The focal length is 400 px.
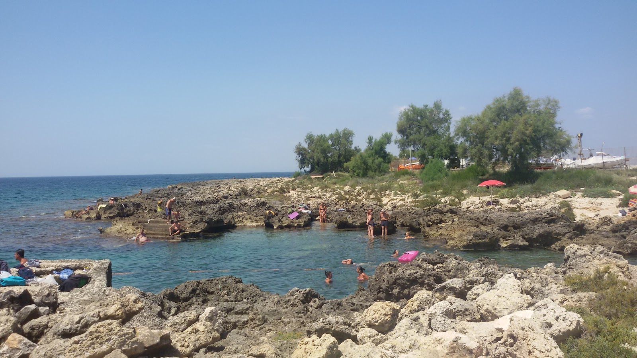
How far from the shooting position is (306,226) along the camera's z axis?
82.9 ft

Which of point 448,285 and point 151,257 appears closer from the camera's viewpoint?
point 448,285

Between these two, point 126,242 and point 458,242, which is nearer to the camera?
point 458,242

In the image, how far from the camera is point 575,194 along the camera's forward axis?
991 inches

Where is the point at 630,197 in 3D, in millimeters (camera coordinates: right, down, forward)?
(16205, 942, 20547)

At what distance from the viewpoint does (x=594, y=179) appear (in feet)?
90.0

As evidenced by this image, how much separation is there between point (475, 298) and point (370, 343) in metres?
3.65

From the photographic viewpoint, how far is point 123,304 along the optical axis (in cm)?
663

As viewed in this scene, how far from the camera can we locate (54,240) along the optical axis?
73.5 ft

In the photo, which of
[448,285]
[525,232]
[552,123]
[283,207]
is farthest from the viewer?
[552,123]

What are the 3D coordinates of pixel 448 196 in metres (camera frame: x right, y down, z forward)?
(9.64, 1.31, 29.28)

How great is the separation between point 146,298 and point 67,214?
3191 centimetres

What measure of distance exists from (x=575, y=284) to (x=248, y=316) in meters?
7.28

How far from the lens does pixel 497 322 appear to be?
6.66 metres

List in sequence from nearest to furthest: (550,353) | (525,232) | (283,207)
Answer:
(550,353)
(525,232)
(283,207)

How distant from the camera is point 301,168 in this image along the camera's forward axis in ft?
249

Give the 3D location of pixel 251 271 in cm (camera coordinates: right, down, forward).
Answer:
(-242, 336, 1434)

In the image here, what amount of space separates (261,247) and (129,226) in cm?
984

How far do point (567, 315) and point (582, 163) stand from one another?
41068 mm

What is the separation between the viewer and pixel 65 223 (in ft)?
96.9

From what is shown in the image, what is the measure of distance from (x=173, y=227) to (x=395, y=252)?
40.5ft

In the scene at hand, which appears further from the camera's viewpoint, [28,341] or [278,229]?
[278,229]

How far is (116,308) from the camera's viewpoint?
20.3 ft
